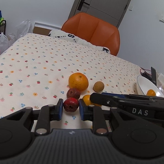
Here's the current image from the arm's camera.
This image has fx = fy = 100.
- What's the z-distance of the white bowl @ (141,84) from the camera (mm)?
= 336
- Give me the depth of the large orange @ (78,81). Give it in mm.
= 202
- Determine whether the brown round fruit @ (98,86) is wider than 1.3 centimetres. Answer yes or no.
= yes
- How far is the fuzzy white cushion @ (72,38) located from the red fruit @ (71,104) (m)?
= 0.635
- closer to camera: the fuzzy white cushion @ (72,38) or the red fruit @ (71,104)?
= red fruit
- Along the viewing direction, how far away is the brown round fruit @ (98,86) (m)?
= 0.234
